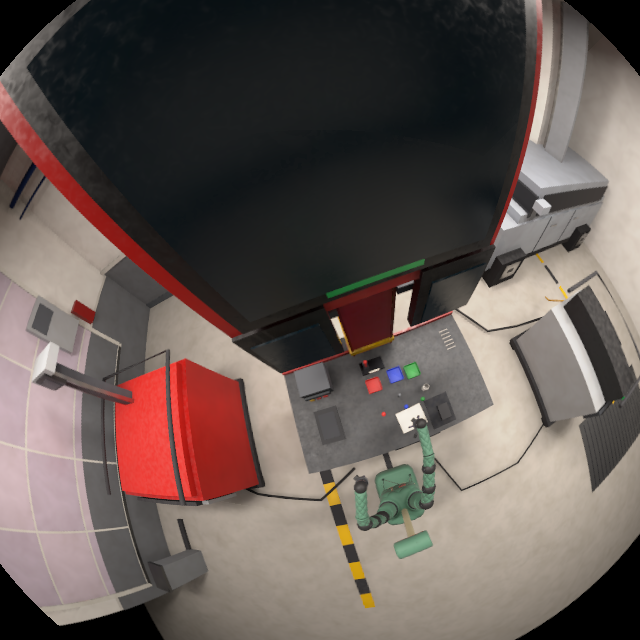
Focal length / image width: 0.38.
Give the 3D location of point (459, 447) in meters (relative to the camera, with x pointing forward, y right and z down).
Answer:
(2.220, 1.619, 1.480)

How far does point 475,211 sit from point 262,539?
12.428 feet

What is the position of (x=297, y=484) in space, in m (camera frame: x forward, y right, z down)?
(2.475, -0.274, 2.002)

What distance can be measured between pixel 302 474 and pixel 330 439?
1156 millimetres

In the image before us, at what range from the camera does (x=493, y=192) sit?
1.835ft

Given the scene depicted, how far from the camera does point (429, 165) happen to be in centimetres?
46.2

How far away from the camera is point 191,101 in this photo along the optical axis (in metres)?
0.239

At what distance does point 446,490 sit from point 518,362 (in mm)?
1853

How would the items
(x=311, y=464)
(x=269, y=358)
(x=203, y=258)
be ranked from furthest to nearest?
(x=311, y=464)
(x=269, y=358)
(x=203, y=258)

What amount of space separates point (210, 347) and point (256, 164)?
12.241 feet

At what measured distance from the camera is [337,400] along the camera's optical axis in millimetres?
1997

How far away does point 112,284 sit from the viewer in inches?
138.30

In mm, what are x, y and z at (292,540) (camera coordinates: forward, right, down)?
(2125, -343, 2749)

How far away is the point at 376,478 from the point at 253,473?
1.452m

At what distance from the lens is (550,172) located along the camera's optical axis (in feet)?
5.451

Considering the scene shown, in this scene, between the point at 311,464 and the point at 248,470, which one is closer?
the point at 311,464

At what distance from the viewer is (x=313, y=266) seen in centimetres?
68.8

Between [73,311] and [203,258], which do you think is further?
[73,311]

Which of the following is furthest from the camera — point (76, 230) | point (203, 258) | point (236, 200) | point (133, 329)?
point (133, 329)

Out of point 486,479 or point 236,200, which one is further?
point 486,479

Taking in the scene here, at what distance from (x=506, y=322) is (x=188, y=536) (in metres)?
5.710

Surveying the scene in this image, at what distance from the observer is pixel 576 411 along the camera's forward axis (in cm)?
138.1

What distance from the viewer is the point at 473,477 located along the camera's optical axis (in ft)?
6.568
